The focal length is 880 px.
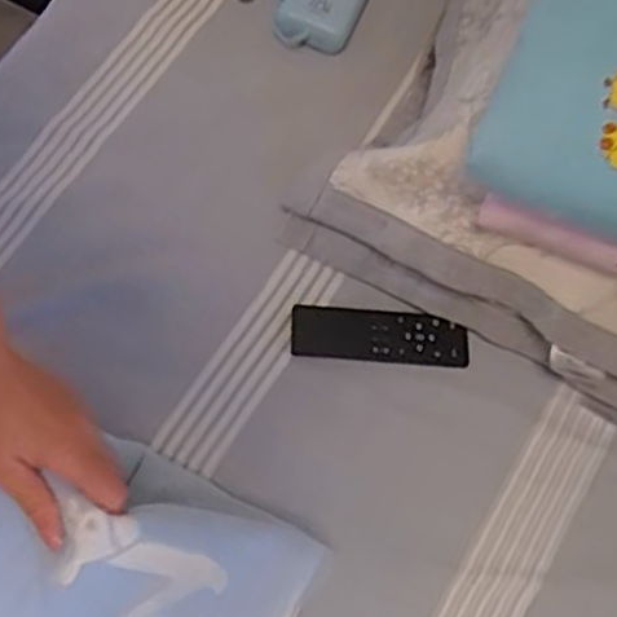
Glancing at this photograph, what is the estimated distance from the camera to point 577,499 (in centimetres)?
68.6

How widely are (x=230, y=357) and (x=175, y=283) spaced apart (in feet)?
0.256

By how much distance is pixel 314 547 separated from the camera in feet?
1.939

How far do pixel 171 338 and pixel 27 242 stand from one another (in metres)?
0.142

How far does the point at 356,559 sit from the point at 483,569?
0.298ft

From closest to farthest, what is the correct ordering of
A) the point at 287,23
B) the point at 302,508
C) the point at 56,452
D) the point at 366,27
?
the point at 56,452 → the point at 302,508 → the point at 287,23 → the point at 366,27

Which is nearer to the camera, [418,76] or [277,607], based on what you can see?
[277,607]

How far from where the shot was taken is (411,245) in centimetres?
67.6

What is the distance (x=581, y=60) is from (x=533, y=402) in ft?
0.928

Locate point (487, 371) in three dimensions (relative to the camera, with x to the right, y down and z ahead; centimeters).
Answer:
(13.9, 4.9, 71.9)

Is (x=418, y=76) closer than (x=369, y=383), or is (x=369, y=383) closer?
(x=369, y=383)

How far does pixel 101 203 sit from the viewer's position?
0.734m

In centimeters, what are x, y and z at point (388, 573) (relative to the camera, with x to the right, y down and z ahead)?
(5.5, 18.6, 64.3)

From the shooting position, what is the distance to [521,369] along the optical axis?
0.723 m

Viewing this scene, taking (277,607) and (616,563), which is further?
(616,563)

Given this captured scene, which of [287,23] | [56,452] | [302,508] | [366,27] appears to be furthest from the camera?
[366,27]

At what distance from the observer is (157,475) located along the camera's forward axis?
0.640 meters

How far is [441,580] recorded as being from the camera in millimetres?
647

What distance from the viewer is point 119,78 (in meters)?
0.764

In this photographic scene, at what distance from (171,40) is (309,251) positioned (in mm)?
239

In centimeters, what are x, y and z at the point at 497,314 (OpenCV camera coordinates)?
(14.4, 0.4, 70.5)

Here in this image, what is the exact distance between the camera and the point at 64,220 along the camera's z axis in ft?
2.347

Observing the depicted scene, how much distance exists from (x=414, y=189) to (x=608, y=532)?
285mm
